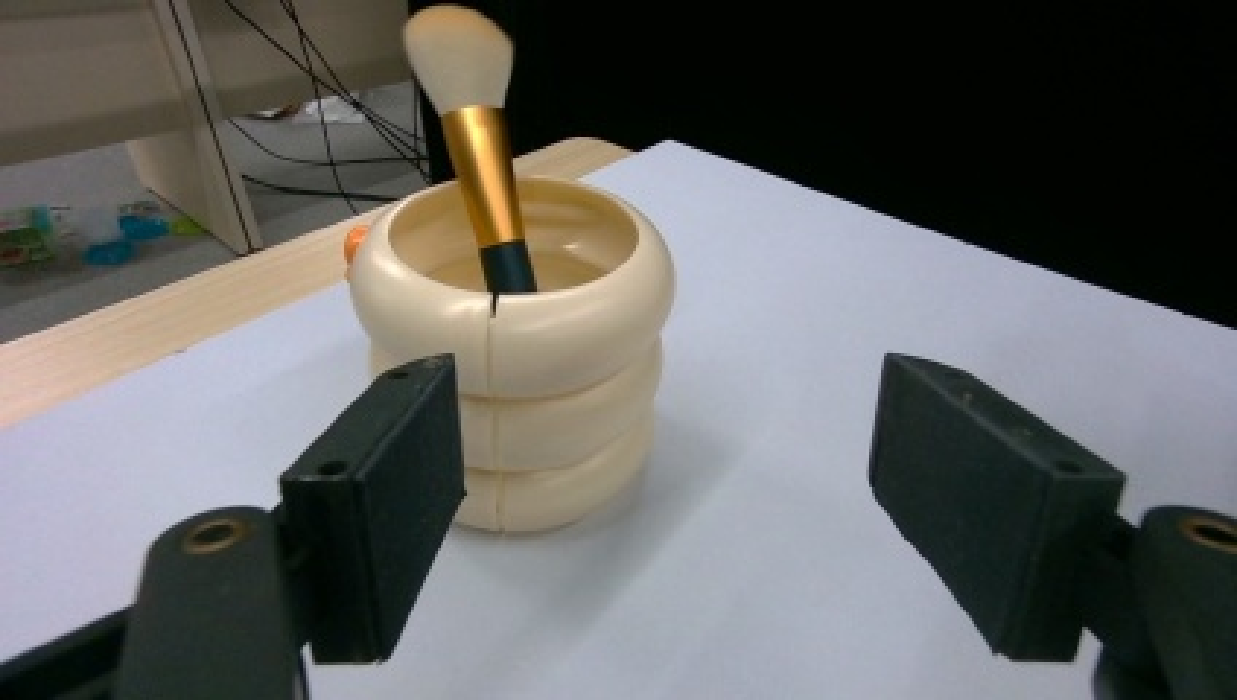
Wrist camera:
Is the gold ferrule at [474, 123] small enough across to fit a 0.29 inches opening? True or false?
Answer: False.
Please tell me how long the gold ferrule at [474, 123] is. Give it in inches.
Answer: 1.8 inches.
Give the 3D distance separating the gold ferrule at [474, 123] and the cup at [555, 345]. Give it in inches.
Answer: 3.5 inches.
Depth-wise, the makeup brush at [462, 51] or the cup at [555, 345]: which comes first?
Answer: The cup.
